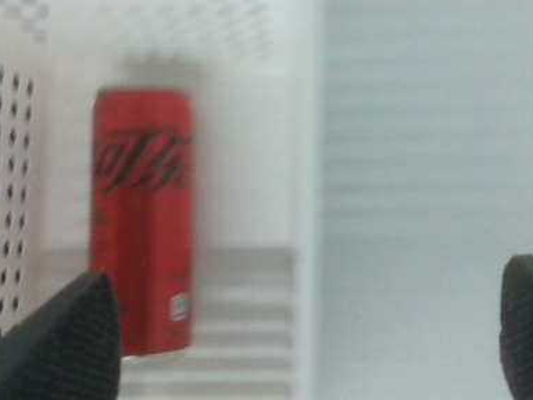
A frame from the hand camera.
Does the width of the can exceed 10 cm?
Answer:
no
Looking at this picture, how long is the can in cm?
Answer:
12.6
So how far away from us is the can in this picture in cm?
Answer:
30.0
